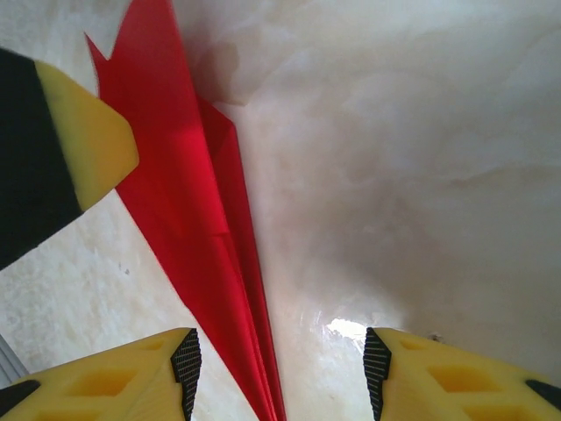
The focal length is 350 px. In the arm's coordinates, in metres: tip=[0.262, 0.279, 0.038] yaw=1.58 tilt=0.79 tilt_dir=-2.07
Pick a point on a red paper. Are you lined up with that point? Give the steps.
Red paper: at (215, 234)
Where the gripper would land, going straight down: (338, 314)
Offset right in the picture ≈ -0.054 m
Offset up in the picture ≈ 0.022 m
Picture right, in the arm's axes = (cos(yaw), sin(yaw)) = (cos(1.58), sin(1.58)) = (-0.009, 1.000)
Picture up, in the arm's axes = (-sin(yaw), cos(yaw)) = (-1.000, -0.009)
Move = offset right × picture right + offset up × picture up = -0.054 × (-0.009, 1.000) + 0.022 × (-1.000, -0.009) = (-0.022, -0.054) m
Target = tip + move = (0.262, 0.279) + (-0.022, -0.054) = (0.240, 0.225) m
Distance to move = √((-0.022)² + (-0.054)²) = 0.058 m
Lined up (within 0.02 m)? 0.058 ≥ 0.02, so no
